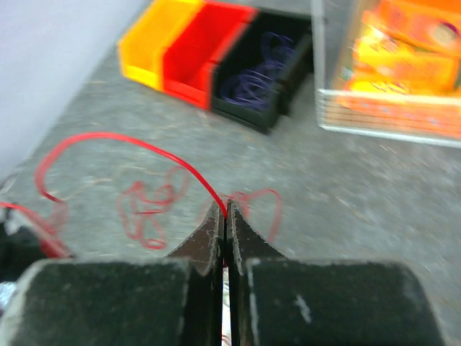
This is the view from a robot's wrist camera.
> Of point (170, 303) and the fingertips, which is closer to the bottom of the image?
Point (170, 303).
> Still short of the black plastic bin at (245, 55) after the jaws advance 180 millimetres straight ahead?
Yes.
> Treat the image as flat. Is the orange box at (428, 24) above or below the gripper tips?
Above.
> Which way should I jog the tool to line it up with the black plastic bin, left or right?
Right.
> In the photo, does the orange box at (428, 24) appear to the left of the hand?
No.
